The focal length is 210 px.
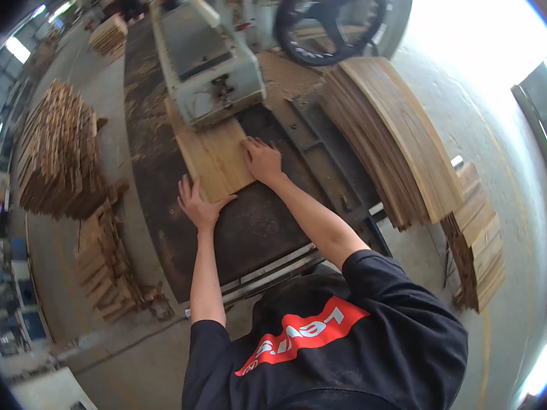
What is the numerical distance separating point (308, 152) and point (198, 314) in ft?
1.696

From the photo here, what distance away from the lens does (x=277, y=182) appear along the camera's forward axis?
52.4 cm

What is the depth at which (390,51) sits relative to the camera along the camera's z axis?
0.756 metres

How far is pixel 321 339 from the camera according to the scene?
238 millimetres

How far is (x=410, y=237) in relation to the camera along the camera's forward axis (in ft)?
4.483

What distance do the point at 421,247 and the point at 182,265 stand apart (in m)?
1.711

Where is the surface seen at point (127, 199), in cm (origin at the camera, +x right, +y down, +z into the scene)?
(-136.1, -5.9, 161.0)

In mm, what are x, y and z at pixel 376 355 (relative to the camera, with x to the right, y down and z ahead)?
(108, 158, 158)

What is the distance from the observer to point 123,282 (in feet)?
3.817

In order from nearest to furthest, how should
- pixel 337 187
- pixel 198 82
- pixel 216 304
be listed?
pixel 216 304 → pixel 198 82 → pixel 337 187

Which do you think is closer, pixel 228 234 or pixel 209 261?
pixel 209 261

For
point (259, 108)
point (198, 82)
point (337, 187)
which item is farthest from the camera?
point (259, 108)

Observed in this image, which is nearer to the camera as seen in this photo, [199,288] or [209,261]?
[199,288]

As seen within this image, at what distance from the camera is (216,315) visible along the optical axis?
0.368 m

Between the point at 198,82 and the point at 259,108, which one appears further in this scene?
the point at 259,108

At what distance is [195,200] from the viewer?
56.2cm

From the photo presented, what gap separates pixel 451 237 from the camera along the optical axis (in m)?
1.165

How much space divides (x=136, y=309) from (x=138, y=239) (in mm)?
724

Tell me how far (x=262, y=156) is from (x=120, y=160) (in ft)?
6.112

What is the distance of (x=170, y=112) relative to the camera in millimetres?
675

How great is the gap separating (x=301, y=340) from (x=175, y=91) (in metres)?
0.600

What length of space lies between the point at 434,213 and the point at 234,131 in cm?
62.1

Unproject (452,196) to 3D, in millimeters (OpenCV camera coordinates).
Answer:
(466, -25, 401)
